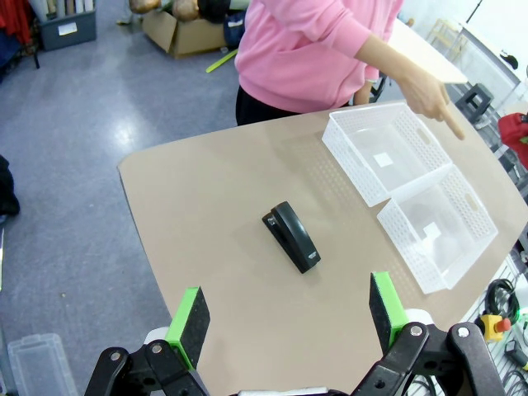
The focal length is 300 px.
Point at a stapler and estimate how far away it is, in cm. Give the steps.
Pixel: (291, 238)
Endpoints: (272, 208), (314, 265)
Apparent span = √((314 - 272)² + (265 - 208)²) = 71 px
Physical span ≈ 11.4 cm
Distance from the camera = focal length × physical span / apparent span = 300 × 11.4 / 71 = 48.2 cm
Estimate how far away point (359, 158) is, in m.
0.567
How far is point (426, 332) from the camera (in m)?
0.084
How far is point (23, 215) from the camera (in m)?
1.201
